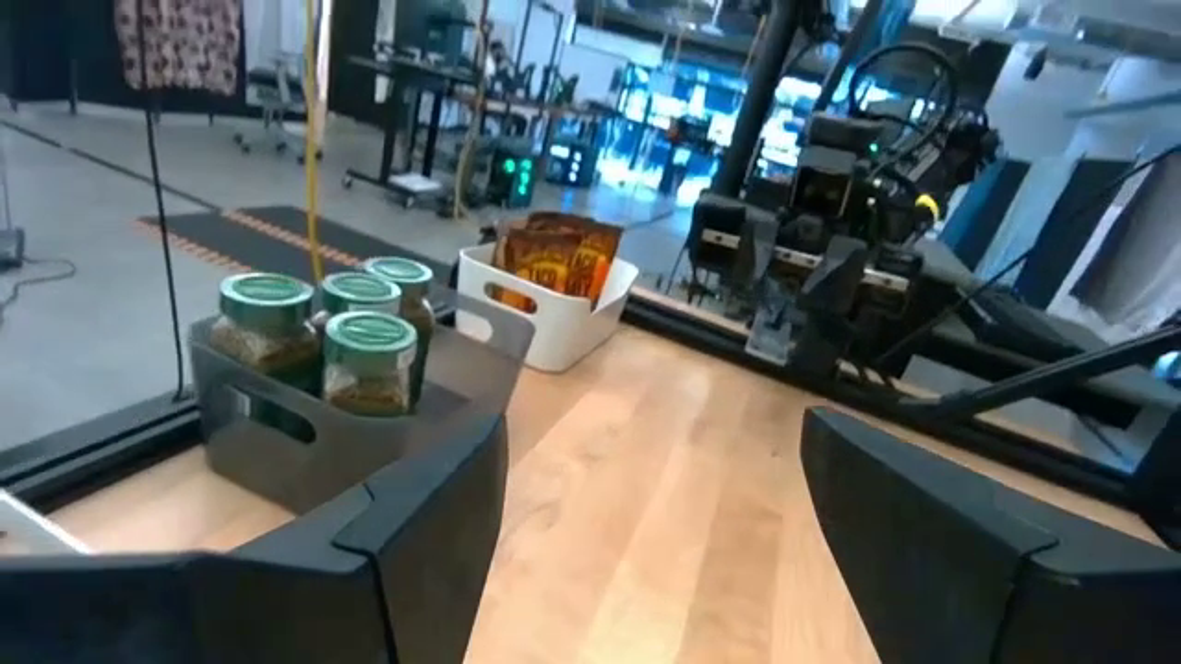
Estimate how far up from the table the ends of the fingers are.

18.9 cm

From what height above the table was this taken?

24.2 cm

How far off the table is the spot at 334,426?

7.1 cm

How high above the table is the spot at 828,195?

22.4 cm

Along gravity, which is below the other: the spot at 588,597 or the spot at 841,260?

the spot at 588,597

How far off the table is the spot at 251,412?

5.3 cm

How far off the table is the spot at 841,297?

15.4 cm

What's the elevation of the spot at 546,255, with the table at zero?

10.5 cm

